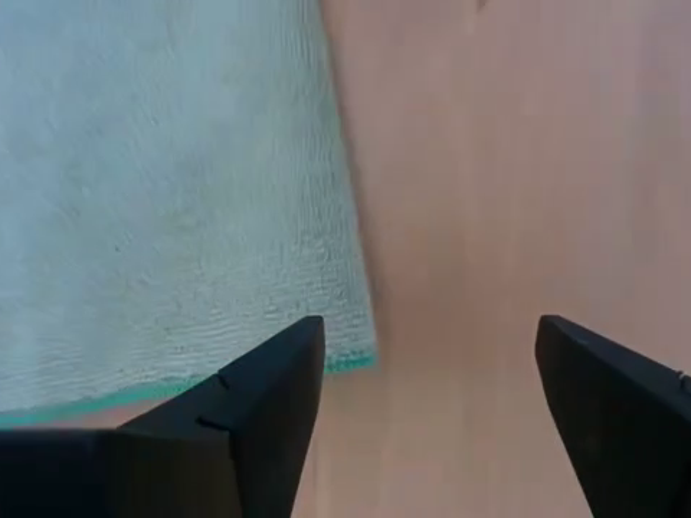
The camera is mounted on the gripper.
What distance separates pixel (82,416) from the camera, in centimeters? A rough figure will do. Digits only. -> 17
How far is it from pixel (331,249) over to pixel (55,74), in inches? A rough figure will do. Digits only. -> 5
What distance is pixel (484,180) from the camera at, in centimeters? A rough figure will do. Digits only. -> 15
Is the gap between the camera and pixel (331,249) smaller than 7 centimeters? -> No
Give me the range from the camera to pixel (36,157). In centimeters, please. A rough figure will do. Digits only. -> 17
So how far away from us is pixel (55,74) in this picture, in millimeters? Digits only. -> 169
